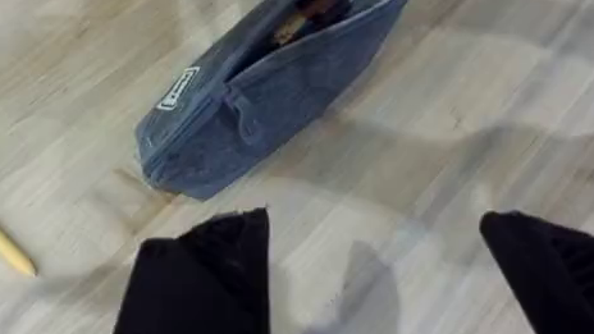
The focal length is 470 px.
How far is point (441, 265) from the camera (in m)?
0.380
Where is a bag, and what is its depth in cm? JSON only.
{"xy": [269, 77], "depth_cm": 29.6}
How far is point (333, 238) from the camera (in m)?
0.367
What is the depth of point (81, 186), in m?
0.338
